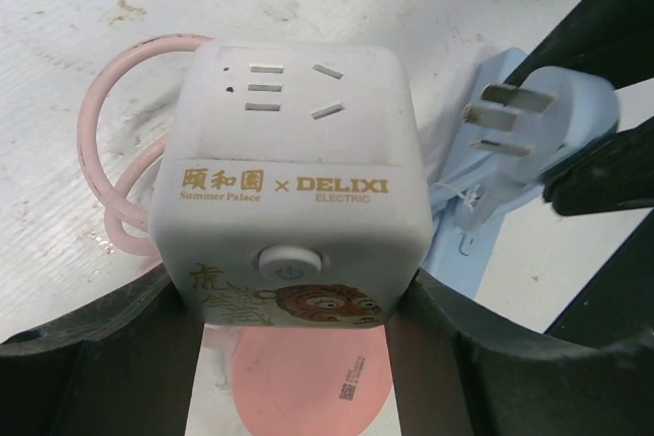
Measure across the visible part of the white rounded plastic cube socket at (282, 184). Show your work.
True size: about 5.3 cm
Edges: (157, 181), (426, 188)
Size in the image = sqrt((426 - 157)^2 + (188 - 181)^2) = 269 px
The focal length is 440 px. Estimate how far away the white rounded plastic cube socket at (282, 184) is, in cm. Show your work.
Distance from the camera = focal length * true size / size in the image = 440 * 5.3 / 269 = 8.7 cm
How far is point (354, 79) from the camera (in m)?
0.101
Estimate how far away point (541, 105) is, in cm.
13.2
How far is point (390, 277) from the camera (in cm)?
9.5
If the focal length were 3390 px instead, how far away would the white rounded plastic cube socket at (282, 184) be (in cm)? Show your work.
Distance from the camera = focal length * true size / size in the image = 3390 * 5.3 / 269 = 66.8 cm
